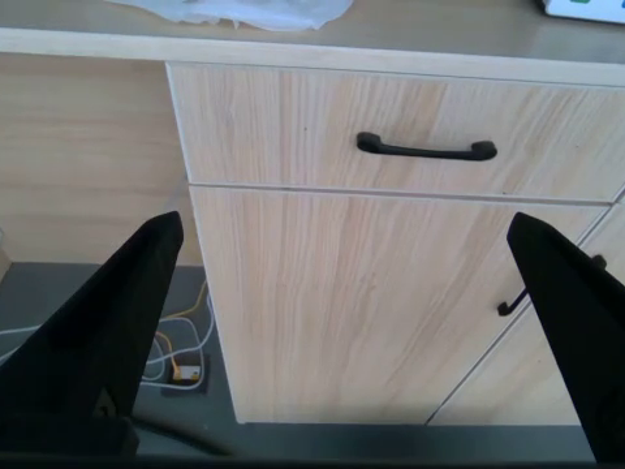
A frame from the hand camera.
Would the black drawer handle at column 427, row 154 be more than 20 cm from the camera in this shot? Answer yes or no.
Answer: Yes.
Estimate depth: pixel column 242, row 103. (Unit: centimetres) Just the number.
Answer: 37
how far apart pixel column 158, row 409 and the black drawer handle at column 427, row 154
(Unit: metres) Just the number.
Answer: 1.00
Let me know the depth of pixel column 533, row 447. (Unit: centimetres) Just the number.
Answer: 104
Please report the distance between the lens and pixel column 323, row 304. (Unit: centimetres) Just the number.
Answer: 61
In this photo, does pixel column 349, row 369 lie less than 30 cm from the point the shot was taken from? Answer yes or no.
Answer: No.
